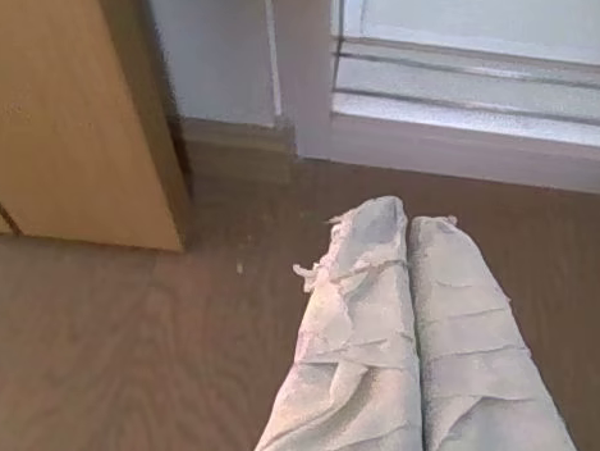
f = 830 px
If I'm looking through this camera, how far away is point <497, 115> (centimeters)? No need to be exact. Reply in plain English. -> The estimated depth of point <497, 115> from the camera is 79 cm.
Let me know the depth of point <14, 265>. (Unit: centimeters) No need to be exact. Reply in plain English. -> Looking through the camera, point <14, 265> is about 80 cm away.
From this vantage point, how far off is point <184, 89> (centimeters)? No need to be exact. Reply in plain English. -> Point <184, 89> appears at a camera distance of 74 cm.
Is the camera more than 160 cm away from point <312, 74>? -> no
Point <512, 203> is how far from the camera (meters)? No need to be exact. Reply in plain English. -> The range from the camera to point <512, 203> is 0.82 m.
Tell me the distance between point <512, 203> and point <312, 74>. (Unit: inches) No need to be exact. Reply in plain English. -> Point <312, 74> lies at a distance from point <512, 203> of about 10 in.
